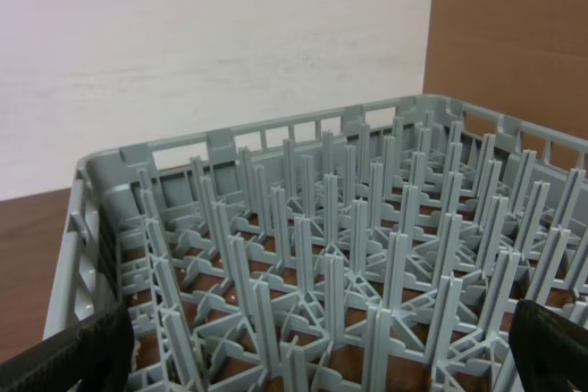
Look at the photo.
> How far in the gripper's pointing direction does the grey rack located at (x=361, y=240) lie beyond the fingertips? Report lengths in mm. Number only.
210
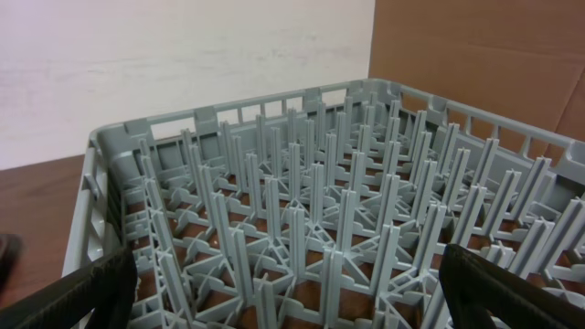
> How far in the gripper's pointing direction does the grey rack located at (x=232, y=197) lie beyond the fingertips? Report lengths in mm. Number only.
269
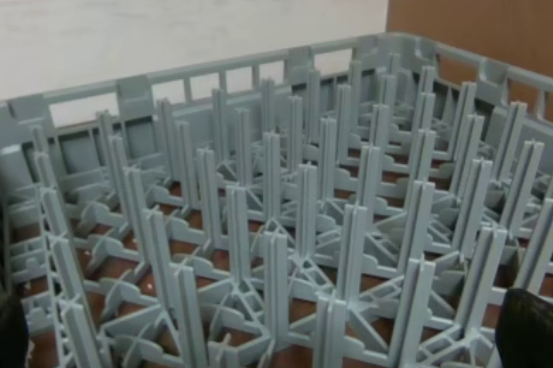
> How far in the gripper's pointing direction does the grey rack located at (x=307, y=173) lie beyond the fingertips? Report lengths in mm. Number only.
207
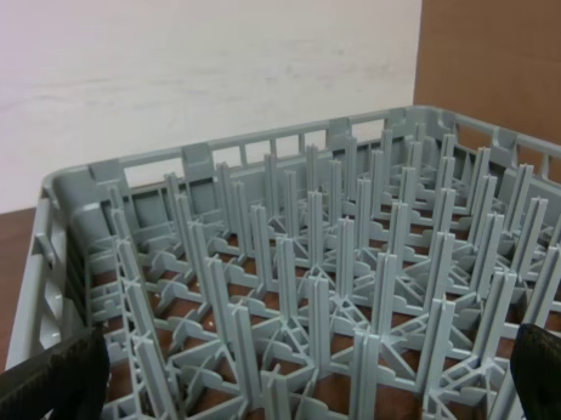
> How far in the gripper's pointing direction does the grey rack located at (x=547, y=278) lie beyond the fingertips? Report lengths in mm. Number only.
182
